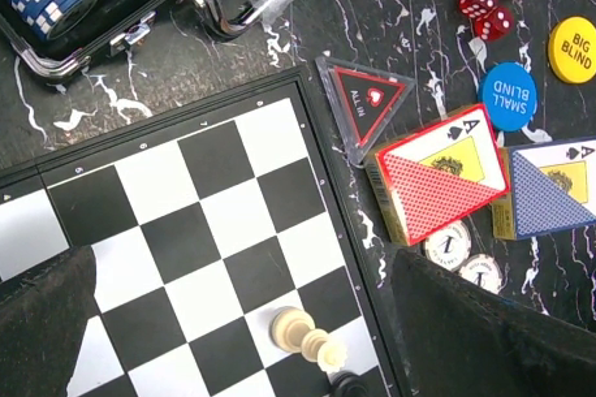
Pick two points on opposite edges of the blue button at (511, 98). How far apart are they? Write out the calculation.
Actual span ≈ 4.9 cm
Edges: (494, 67), (525, 124)
Span in pixels = √((525 - 494)² + (124 - 67)²) = 65 px
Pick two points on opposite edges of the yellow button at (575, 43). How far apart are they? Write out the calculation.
Actual span ≈ 5.0 cm
Edges: (575, 17), (575, 82)
Span in pixels = 82 - 17 = 65 px
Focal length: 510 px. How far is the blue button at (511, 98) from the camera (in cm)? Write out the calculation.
Distance from the camera = focal length × actual span / span in pixels = 510 × 4.9 / 65 = 38.4 cm
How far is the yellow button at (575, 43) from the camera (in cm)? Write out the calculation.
Distance from the camera = focal length × actual span / span in pixels = 510 × 5.0 / 65 = 39.2 cm
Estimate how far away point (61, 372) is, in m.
0.124
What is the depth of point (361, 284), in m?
0.319
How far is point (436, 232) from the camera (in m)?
0.354
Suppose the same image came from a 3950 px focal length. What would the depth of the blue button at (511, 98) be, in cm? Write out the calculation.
Distance from the camera = focal length × actual span / span in pixels = 3950 × 4.9 / 65 = 297.8 cm
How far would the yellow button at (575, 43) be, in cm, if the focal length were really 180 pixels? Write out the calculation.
Distance from the camera = focal length × actual span / span in pixels = 180 × 5.0 / 65 = 13.8 cm
